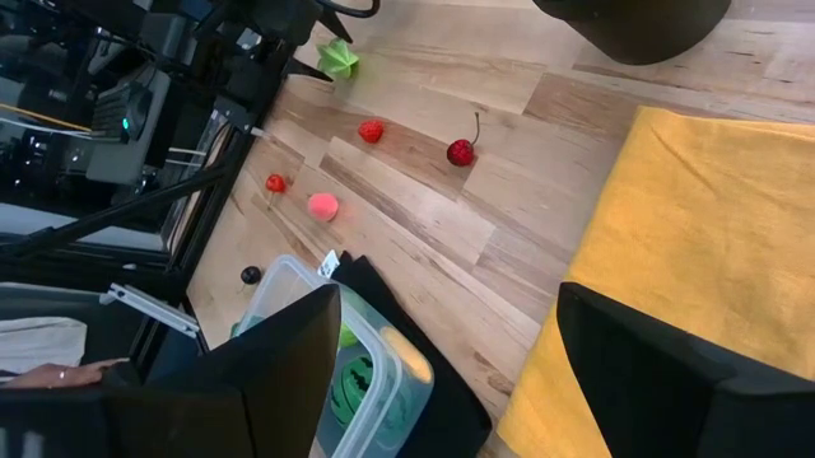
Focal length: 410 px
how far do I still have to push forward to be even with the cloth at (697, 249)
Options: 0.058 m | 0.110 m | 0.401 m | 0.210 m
0.110 m
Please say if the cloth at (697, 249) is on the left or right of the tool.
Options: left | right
right
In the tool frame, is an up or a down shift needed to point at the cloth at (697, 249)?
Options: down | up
down
